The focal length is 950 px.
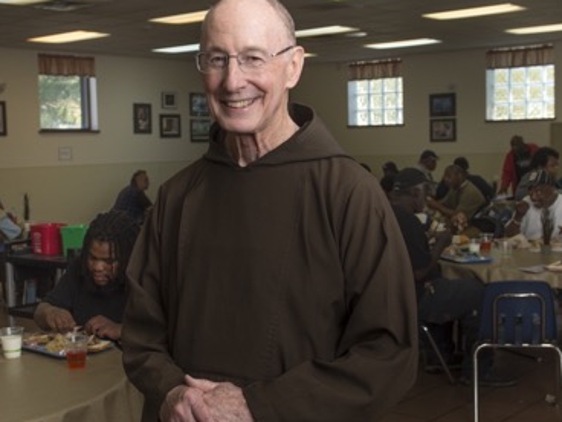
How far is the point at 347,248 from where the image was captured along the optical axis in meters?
1.57

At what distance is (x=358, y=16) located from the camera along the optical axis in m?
11.3

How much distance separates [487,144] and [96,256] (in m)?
12.5

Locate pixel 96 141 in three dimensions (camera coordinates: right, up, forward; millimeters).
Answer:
(-2885, 1089, 14749)

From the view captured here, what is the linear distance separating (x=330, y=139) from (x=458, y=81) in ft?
47.2

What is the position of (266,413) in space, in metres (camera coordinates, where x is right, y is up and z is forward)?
(-0.02, -0.32, 1.50)

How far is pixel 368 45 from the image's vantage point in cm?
1450

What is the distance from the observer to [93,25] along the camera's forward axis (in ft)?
37.3

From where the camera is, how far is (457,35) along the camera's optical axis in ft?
44.9

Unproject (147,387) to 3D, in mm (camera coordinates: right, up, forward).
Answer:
(-232, -306, 1627)

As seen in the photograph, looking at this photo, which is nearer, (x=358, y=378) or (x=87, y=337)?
(x=358, y=378)

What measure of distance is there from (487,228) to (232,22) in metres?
7.59

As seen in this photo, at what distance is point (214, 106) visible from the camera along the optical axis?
5.35 feet

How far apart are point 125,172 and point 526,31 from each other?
21.3ft

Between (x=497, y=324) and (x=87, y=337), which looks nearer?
(x=87, y=337)

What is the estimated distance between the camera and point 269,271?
160cm

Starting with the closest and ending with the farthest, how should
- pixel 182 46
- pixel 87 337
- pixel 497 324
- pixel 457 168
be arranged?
pixel 87 337 → pixel 497 324 → pixel 457 168 → pixel 182 46

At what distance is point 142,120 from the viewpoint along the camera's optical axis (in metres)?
15.6

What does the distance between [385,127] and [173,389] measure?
15.2m

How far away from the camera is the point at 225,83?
1.59m

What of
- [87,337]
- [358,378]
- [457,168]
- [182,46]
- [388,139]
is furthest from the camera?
[388,139]

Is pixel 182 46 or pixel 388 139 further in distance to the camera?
pixel 388 139

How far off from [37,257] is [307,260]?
216 inches
